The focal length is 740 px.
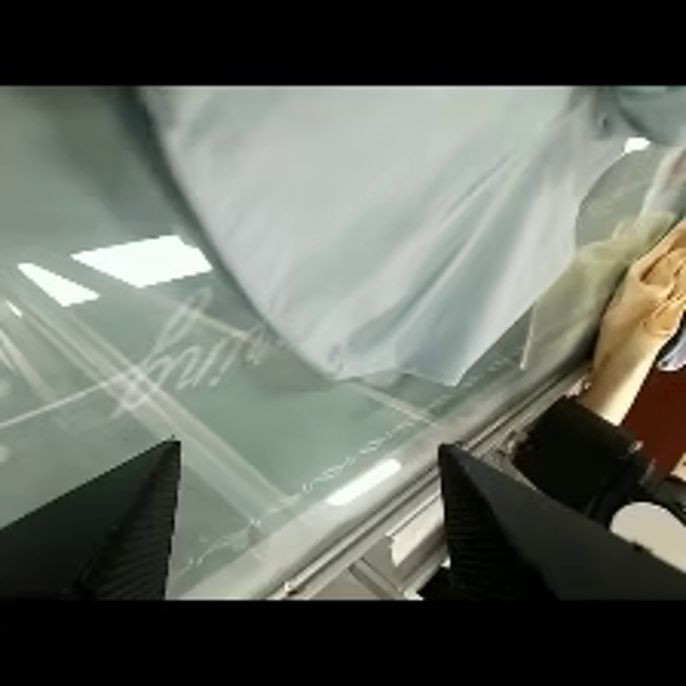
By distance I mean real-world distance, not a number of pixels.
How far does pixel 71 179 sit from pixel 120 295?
0.038 meters

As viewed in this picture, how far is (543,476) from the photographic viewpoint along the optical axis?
0.581 m

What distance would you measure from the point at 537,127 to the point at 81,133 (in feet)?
0.767

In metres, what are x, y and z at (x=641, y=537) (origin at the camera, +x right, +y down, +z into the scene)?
(0.235, 0.133, 0.537)

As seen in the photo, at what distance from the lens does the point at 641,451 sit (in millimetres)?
579

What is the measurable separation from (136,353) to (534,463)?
0.450m

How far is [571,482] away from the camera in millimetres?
571

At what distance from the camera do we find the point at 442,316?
357mm

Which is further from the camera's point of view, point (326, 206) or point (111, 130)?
point (326, 206)

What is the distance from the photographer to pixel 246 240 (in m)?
0.217

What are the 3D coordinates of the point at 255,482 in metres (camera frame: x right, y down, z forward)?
(-0.026, 0.053, 0.305)

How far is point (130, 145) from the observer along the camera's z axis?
168mm

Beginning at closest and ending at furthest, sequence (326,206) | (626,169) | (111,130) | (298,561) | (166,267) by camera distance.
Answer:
(111,130), (166,267), (326,206), (298,561), (626,169)

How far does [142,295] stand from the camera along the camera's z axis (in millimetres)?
196

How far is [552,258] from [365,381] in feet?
0.555

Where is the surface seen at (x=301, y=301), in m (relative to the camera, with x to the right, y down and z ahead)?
(-0.006, -0.019, 0.259)

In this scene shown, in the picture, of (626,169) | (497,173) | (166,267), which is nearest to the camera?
(166,267)

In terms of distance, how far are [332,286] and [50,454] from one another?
116 millimetres

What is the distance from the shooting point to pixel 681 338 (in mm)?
805

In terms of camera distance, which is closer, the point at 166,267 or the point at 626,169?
the point at 166,267

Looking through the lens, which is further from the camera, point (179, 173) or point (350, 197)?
point (350, 197)

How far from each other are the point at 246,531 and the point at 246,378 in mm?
96

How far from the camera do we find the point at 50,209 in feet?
0.527
